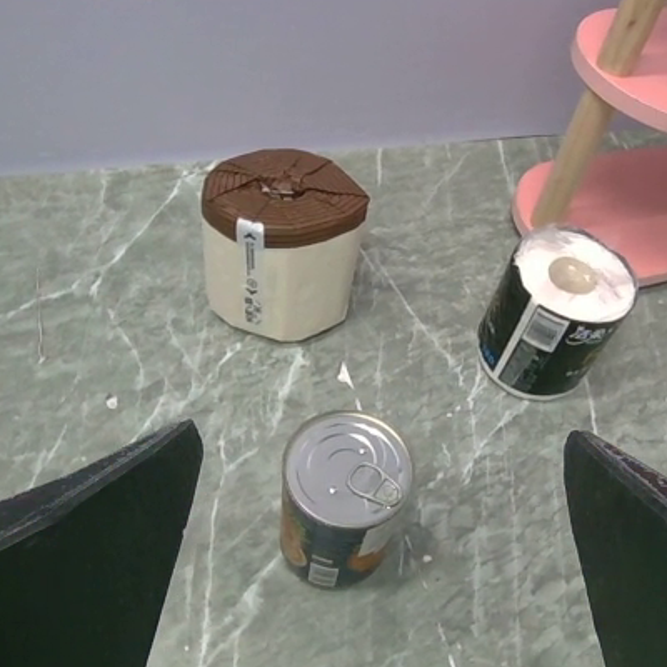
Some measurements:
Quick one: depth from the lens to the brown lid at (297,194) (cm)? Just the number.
48.2
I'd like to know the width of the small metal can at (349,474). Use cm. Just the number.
6.7
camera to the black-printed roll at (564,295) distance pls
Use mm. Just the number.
482
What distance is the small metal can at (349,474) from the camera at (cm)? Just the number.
36.5
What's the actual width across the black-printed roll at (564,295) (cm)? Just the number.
8.9
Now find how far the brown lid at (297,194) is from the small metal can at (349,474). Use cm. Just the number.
22.6
